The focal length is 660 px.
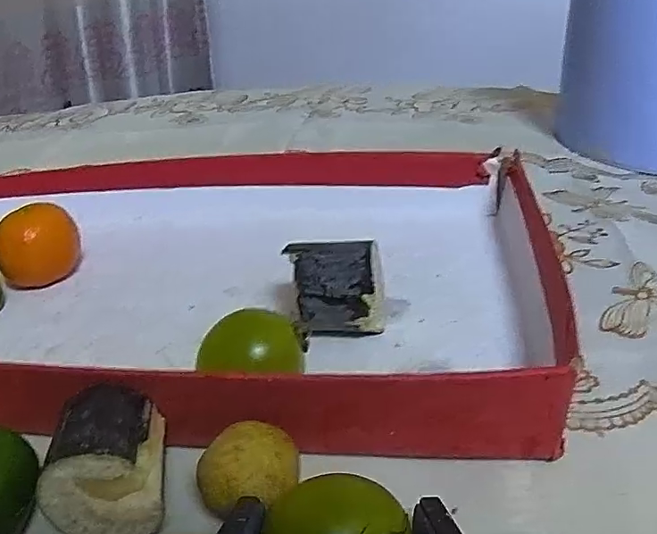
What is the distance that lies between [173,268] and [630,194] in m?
0.282

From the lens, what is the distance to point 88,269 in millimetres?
319

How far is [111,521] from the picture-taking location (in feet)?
0.542

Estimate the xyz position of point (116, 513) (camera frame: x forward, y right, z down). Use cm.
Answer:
(16.5, -5.8, 6.5)

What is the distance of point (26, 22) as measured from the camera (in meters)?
1.036

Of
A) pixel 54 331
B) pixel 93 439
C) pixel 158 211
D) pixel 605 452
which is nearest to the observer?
pixel 93 439

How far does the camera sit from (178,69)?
1404mm

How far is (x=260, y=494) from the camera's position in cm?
16.3

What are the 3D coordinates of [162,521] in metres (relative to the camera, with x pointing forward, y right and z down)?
(0.175, -0.047, 0.071)

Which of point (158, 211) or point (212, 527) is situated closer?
point (212, 527)

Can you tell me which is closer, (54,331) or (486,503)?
(486,503)

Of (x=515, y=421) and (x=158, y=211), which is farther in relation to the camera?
(x=158, y=211)

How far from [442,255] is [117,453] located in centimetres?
19.2

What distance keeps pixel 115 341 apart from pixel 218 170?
131mm

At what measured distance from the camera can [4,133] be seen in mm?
621

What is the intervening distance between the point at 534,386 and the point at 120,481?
0.115 metres

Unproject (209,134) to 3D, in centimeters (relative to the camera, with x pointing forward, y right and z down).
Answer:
(53.9, -9.7, -11.1)

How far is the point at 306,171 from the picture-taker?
0.354 meters

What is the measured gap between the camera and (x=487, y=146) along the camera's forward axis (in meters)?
0.482

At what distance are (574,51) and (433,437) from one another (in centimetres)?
38.0

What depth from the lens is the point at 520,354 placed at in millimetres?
241

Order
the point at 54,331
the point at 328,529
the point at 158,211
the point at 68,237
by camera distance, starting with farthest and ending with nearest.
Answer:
the point at 158,211, the point at 68,237, the point at 54,331, the point at 328,529

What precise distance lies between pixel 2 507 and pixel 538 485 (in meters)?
0.154
